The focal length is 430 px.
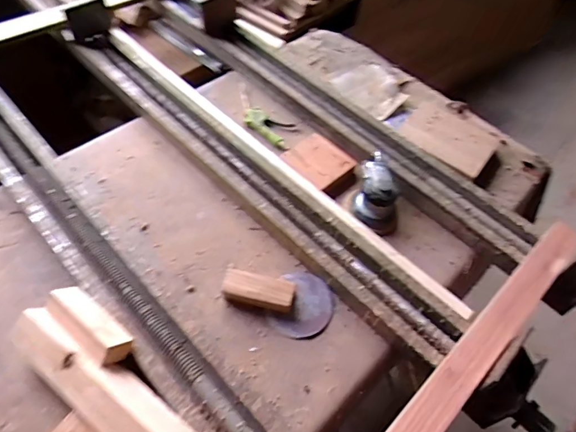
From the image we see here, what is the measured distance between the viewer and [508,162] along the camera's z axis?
1032 millimetres

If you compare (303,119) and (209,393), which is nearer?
(209,393)

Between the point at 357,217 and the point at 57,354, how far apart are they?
567 millimetres

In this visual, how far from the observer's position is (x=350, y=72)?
3.938 feet

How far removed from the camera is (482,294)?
1.291 meters

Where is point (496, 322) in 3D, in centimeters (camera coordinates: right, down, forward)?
(33.4, 17.1, 68.3)

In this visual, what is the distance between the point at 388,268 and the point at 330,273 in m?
0.106

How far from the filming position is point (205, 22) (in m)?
1.228

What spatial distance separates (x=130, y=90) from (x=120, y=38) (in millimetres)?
240

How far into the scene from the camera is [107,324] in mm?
663

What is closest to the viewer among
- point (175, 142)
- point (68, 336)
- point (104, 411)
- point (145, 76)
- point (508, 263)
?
point (104, 411)

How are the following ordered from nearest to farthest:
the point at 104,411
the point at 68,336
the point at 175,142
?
1. the point at 104,411
2. the point at 68,336
3. the point at 175,142

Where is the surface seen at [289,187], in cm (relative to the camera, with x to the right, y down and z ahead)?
(0.2, -5.9, 87.3)

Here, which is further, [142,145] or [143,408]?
[142,145]

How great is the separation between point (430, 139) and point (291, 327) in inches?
22.24

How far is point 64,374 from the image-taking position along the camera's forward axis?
0.616 meters

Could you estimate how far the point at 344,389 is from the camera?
0.695 meters

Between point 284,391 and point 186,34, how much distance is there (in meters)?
1.113

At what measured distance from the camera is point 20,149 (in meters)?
0.917

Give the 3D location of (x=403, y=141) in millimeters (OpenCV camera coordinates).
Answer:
(270, -173, 988)

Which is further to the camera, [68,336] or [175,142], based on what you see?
[175,142]

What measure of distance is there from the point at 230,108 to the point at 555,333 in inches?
58.69

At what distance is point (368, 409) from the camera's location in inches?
47.80
